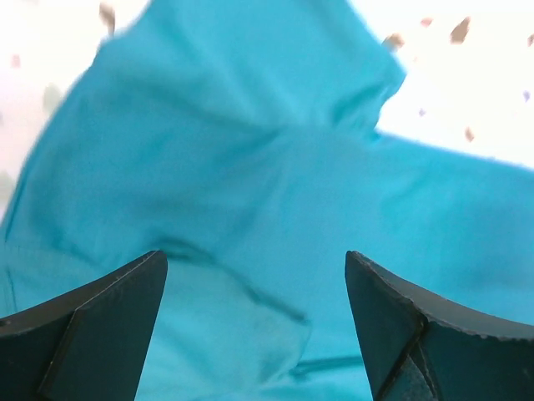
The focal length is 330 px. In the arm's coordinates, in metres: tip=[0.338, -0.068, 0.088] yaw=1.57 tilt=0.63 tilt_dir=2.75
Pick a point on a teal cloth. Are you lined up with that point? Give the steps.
Teal cloth: at (214, 141)
Going straight down, the gripper lands at: (228, 211)
Error right in the picture ≈ -0.007 m
Error up in the picture ≈ 0.046 m
Picture right, in the arm's axes = (cos(yaw), sin(yaw)) = (cos(1.57), sin(1.57)) = (0.001, 1.000)
Picture up, in the arm's axes = (-sin(yaw), cos(yaw)) = (-1.000, 0.001)
Move = error right × picture right + error up × picture up = -0.007 × (0.001, 1.000) + 0.046 × (-1.000, 0.001) = (-0.046, -0.007) m
Goal = tip + move = (0.338, -0.068) + (-0.046, -0.007) = (0.292, -0.075) m
Length of the move = √((-0.046)² + (-0.007)²) = 0.047 m
Lined up (within 0.02 m)? 0.047 ≥ 0.02, so no
